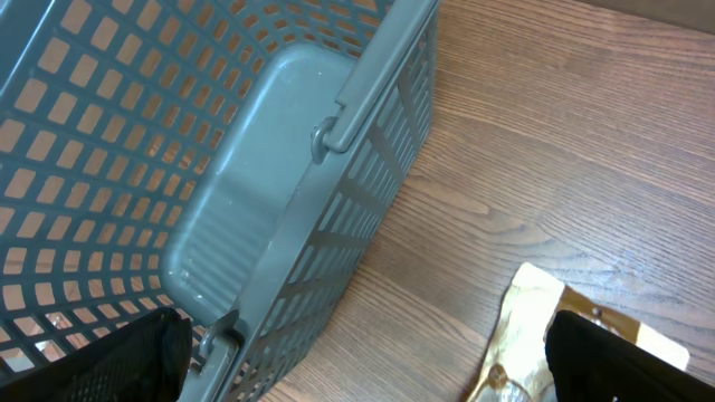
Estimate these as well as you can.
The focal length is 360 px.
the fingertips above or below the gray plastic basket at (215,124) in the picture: below
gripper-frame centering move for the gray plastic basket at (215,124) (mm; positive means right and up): -175, -36
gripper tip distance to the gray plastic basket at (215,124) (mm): 405
